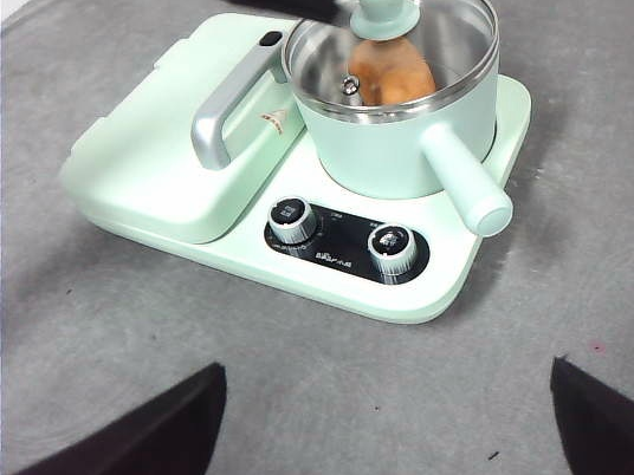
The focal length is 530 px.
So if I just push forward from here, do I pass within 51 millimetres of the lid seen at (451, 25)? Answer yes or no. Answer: no
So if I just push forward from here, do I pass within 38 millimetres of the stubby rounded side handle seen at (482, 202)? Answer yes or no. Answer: no
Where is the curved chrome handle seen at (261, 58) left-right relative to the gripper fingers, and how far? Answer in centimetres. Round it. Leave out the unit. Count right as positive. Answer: -10
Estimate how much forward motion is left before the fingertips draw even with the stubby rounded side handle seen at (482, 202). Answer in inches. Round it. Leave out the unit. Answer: 8
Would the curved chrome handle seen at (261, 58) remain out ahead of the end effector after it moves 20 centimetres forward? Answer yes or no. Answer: yes
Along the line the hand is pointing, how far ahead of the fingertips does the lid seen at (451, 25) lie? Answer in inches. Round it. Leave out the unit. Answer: 14
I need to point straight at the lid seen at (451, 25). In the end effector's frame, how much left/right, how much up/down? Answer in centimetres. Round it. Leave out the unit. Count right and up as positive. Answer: 5, 9
